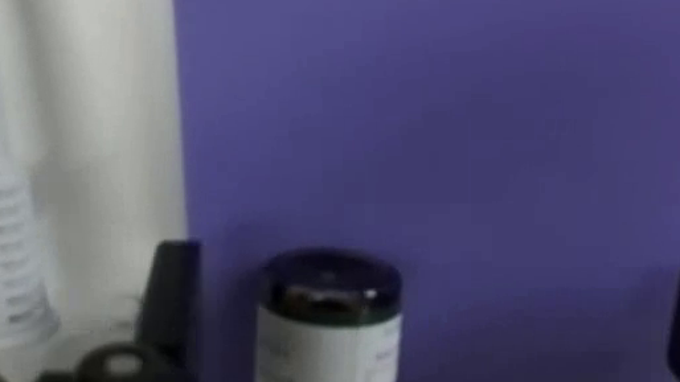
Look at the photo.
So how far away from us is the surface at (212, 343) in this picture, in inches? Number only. 7.1
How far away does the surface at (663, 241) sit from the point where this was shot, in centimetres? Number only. 17.2
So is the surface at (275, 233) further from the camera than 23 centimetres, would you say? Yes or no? no
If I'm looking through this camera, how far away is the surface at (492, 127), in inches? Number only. 6.6
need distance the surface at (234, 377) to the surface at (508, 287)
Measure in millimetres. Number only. 53
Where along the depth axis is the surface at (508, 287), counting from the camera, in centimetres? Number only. 17.5
